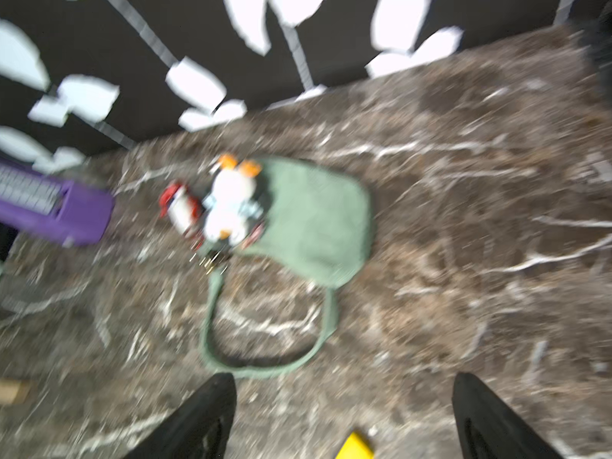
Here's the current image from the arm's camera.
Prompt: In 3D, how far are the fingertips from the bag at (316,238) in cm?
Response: 25.8

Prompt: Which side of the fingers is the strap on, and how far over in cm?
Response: left by 12.7

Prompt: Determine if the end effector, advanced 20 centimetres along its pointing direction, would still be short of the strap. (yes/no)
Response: No.

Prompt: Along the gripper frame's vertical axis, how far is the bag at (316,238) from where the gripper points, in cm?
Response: down by 6.9

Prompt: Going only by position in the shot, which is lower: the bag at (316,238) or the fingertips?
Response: The fingertips.

